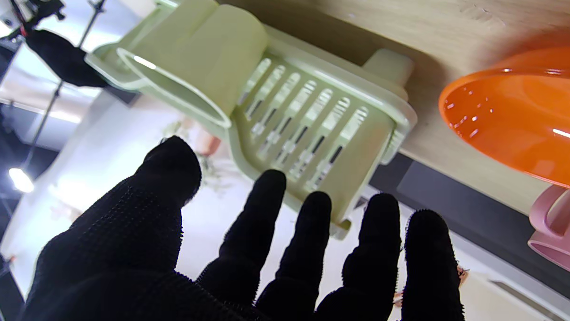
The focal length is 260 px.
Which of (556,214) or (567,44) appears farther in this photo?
(556,214)

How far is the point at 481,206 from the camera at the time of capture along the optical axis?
0.550 m

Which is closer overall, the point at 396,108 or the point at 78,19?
the point at 396,108

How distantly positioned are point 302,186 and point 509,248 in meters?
0.520

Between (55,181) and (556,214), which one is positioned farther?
(55,181)

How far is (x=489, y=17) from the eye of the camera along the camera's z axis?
0.597 ft

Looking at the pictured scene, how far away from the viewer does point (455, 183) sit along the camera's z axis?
1.905ft

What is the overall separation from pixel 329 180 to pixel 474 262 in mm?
484

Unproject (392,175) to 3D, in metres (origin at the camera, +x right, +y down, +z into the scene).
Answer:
(0.268, 0.037, 0.657)

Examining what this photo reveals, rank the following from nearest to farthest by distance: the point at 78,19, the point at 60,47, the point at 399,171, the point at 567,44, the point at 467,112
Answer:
the point at 567,44, the point at 467,112, the point at 60,47, the point at 399,171, the point at 78,19

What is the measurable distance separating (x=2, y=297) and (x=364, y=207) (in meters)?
2.716

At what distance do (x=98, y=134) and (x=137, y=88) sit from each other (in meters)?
0.828

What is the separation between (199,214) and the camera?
2.680ft

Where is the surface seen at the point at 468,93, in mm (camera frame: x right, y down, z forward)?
(140, -51, 205)

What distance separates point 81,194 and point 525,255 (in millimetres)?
1296

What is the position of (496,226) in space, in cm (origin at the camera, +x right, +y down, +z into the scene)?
(42.5, 13.3, 53.3)

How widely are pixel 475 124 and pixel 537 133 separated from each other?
49 mm

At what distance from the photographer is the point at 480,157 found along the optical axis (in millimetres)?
374

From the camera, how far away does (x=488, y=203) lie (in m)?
0.545

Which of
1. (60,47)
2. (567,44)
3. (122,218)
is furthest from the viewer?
(60,47)

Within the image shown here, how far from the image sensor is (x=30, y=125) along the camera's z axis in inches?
108.90

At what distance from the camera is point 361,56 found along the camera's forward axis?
31.7cm

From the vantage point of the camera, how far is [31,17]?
42.0 cm
